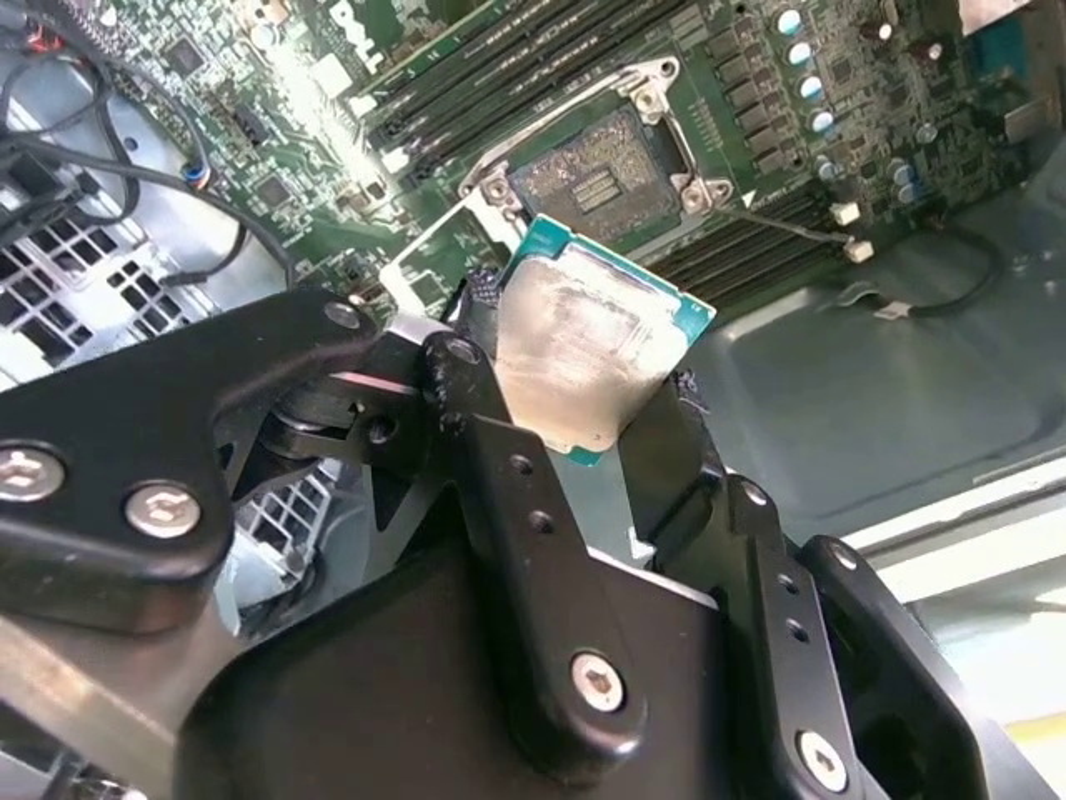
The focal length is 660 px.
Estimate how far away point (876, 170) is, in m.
0.278
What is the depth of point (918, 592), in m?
0.208
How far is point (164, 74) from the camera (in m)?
0.262
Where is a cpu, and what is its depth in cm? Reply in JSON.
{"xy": [592, 359], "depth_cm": 14.6}
